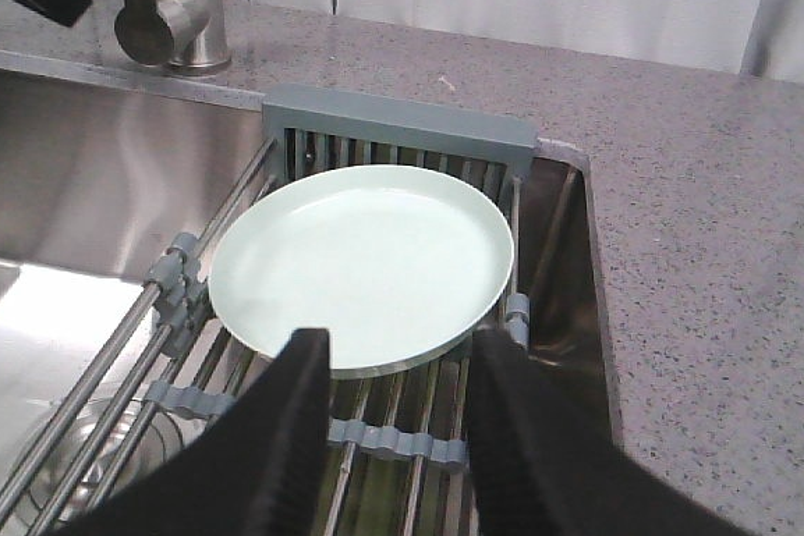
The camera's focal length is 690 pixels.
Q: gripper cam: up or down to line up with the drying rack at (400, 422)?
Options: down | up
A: down
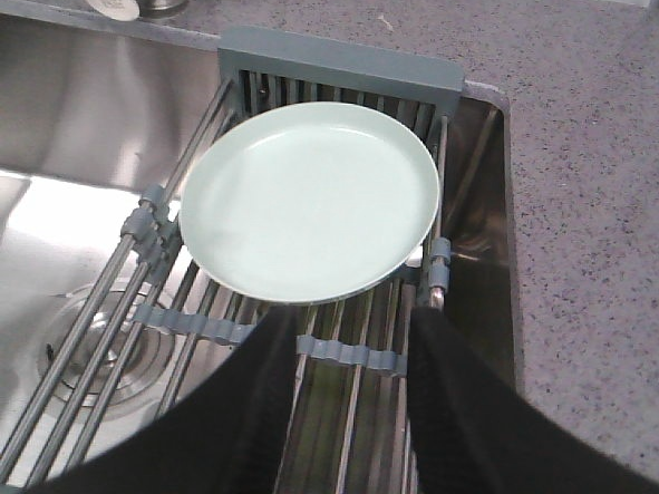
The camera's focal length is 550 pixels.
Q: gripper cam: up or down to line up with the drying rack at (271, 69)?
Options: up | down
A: up
